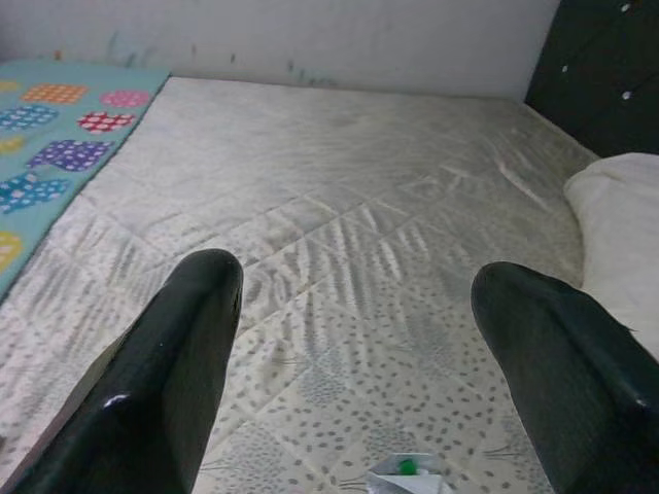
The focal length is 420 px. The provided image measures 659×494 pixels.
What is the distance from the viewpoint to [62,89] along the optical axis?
1118 mm

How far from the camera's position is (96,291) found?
578 millimetres

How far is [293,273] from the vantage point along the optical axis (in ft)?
2.127

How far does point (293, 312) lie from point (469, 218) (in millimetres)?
435

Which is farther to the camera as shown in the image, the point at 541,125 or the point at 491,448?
the point at 541,125

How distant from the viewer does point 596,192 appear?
777 millimetres

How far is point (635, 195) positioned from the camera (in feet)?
2.281

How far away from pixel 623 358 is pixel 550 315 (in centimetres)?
1.4

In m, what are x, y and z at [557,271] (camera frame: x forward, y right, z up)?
(0.731, 0.395, -0.045)

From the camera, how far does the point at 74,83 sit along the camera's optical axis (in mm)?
1153

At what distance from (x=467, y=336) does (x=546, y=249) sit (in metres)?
0.313

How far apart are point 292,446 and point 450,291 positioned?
341 millimetres

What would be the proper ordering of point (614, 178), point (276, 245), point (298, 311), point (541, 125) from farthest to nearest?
point (541, 125) → point (614, 178) → point (276, 245) → point (298, 311)

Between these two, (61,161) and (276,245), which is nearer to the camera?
(276,245)

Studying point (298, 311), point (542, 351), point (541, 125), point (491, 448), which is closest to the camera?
point (542, 351)

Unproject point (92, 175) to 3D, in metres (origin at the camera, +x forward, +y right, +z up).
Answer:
(0.810, -0.463, 0.135)

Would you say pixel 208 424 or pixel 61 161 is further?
pixel 61 161

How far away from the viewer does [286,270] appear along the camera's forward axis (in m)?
0.653

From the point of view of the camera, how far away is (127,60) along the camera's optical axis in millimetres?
1302

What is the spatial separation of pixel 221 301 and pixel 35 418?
0.480 metres

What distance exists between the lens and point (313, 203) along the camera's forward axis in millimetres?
814

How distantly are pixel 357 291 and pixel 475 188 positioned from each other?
1.509 feet

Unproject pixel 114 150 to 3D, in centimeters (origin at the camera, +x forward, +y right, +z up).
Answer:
(89.7, -46.4, 20.3)
